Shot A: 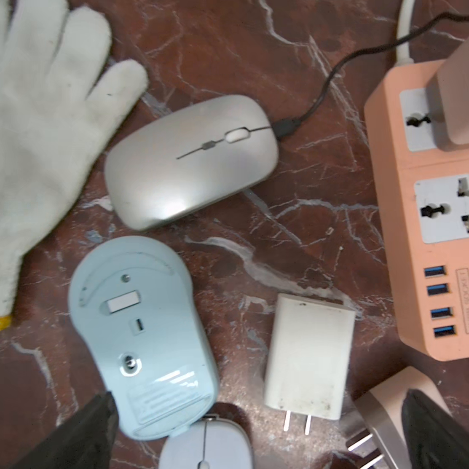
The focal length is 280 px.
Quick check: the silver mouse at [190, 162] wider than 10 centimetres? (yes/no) No
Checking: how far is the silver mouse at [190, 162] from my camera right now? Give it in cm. 16.7
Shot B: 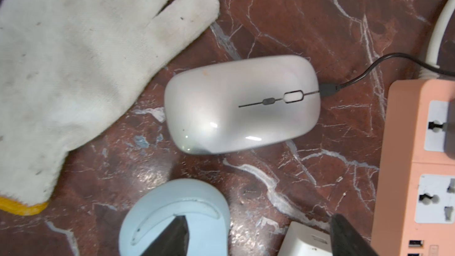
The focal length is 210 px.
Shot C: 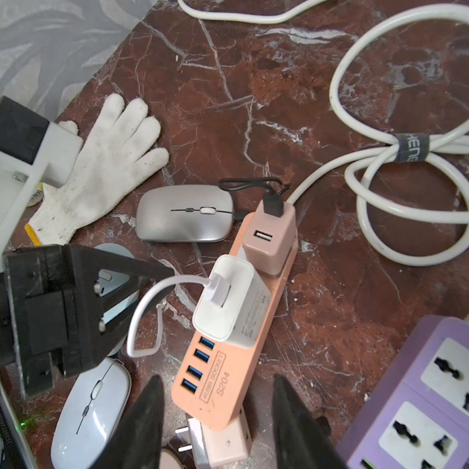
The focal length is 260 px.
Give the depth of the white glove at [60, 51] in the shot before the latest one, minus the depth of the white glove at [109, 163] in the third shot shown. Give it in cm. -19.5
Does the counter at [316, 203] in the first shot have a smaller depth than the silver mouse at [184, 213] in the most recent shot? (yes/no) Yes
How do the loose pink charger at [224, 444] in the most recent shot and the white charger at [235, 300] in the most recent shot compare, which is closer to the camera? white charger
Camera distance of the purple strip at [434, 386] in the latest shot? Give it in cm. 17.7
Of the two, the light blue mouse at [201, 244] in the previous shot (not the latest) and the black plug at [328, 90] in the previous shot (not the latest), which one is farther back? black plug
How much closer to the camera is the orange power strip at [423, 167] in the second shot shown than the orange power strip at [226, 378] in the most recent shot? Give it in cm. 4.7
